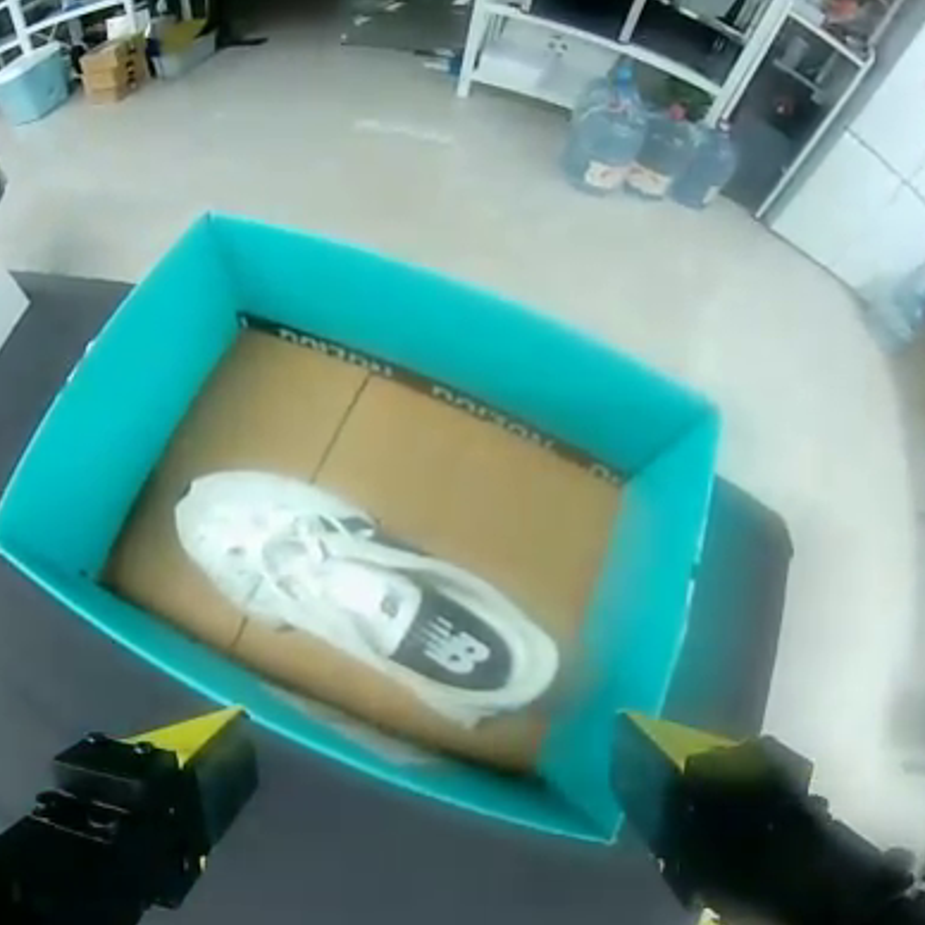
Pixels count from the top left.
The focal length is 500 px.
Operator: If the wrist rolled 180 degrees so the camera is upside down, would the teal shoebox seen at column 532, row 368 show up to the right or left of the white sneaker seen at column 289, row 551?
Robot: left
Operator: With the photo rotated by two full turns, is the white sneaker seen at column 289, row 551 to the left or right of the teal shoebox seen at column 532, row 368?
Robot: left
